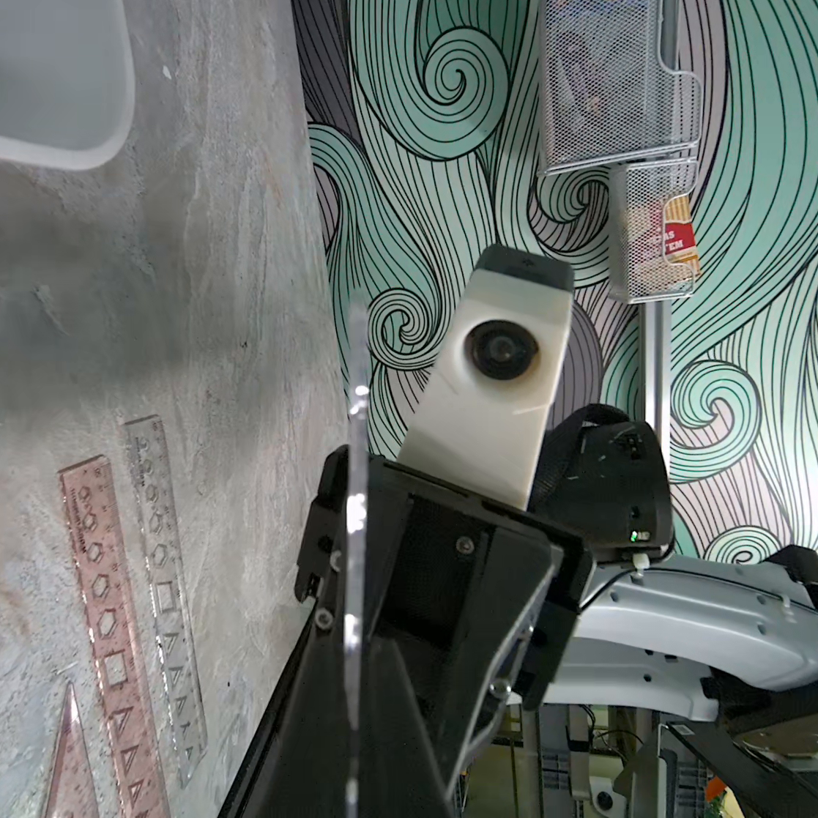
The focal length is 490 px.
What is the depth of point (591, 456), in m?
0.245
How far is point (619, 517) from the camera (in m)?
0.232
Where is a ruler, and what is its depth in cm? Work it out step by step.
Location: (147, 450)
Opposite edges: (142, 419), (193, 771)
Size in pixels = √((193 − 142)² + (771 − 419)²) = 356 px
Actual size ≈ 21.1 cm
Distance from the camera = focal length × actual size ÷ size in pixels = 490 × 21.1 ÷ 356 = 29.0 cm
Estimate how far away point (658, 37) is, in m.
0.517
